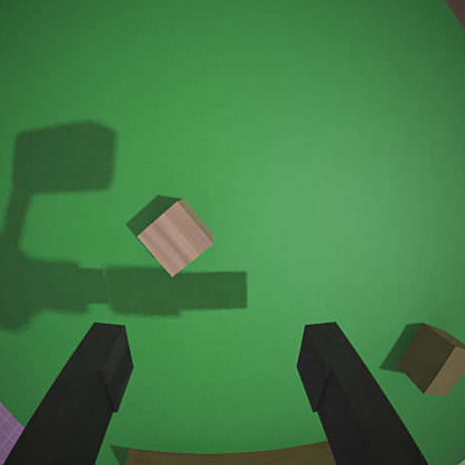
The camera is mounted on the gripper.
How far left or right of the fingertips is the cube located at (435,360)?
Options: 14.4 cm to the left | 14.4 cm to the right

14.4 cm to the right

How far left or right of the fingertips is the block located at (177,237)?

1.6 cm to the left

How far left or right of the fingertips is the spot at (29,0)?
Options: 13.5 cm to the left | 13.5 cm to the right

13.5 cm to the left

